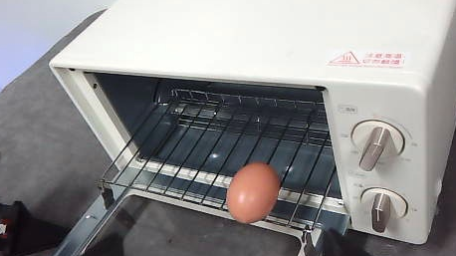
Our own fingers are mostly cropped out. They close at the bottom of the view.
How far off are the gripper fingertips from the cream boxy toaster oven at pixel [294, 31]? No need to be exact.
Looks like 27 cm.
